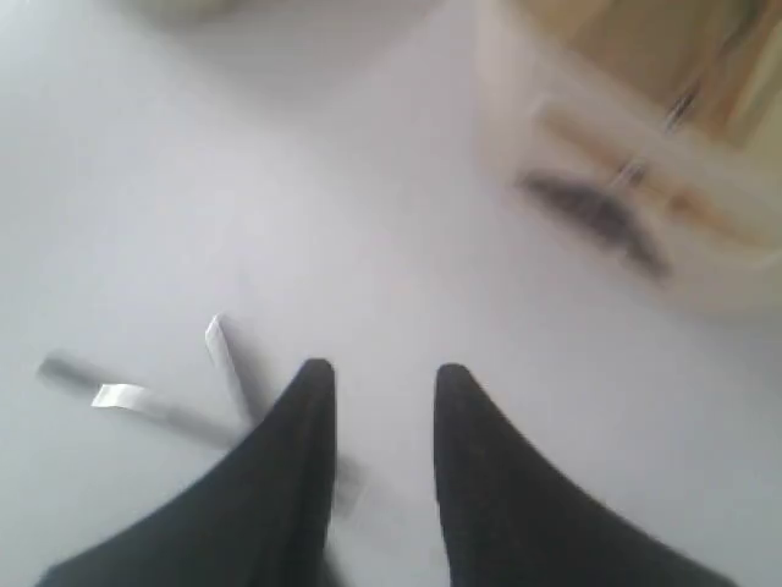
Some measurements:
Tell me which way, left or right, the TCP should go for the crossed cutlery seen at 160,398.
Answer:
Left.
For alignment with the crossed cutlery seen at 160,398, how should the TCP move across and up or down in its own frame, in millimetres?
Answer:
102 mm left / 80 mm down.
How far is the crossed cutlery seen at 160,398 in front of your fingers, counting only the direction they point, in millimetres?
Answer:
138 mm.
